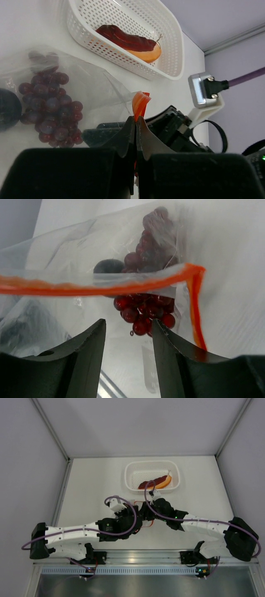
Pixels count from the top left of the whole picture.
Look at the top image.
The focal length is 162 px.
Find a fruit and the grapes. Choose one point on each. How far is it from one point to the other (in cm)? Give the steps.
Fruit: pixel (8, 110), depth ≈ 24.3 cm
Grapes: pixel (51, 105), depth ≈ 27.8 cm
Offset across the image ≈ 5.0 cm
Depth offset = 27.8 - 24.3 = 3.5 cm
Total distance = sqrt(offset across the image^2 + depth offset^2) = sqrt(5.0^2 + 3.5^2) = 6.1 cm
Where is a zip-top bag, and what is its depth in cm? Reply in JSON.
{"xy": [90, 83], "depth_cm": 36.5}
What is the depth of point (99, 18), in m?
0.414
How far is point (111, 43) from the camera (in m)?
0.317
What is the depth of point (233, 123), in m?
0.664
